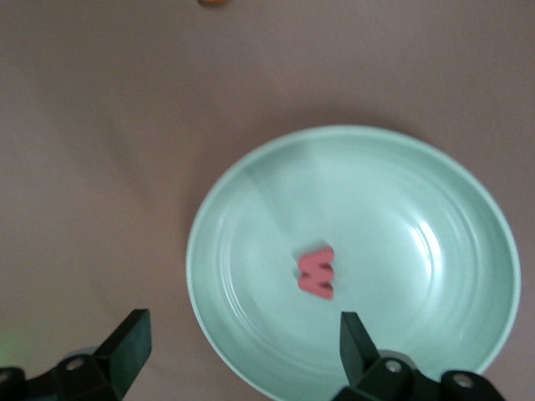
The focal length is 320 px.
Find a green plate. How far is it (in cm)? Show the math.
Pixel: (426, 265)
Edge pixels: (188, 288), (509, 229)
Size in the image = √((509 - 188)² + (288 - 229)²) = 326 px
True size ≈ 19.3 cm
Depth = focal length · true size / size in the image = 320 · 19.3 / 326 = 18.9 cm
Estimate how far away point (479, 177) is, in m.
0.19
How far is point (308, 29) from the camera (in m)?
0.19
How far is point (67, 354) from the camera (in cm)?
29.2
